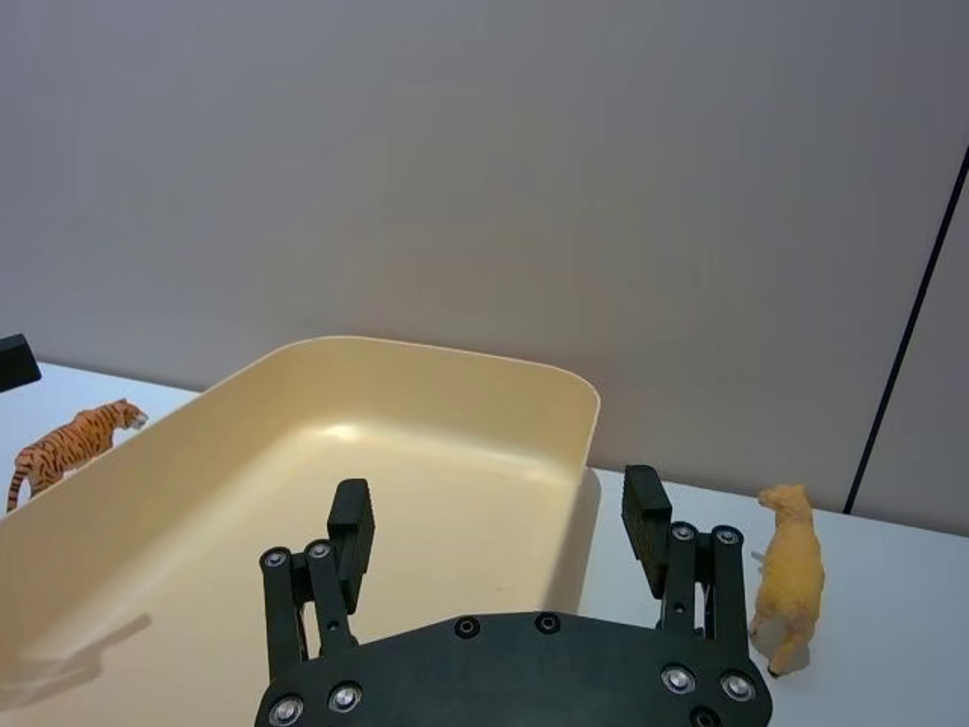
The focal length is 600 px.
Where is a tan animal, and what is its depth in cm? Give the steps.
Location: (789, 571)
Edges: (782, 673), (795, 484)
Size in the image = √((795 - 782)² + (673 - 484)²) = 189 px
Physical size ≈ 10.2 cm
Depth = focal length · physical size / size in the image = 600 · 10.2 / 189 = 32.4 cm
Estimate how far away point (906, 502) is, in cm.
41.4
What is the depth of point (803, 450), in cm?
42.0
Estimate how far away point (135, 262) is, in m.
0.520
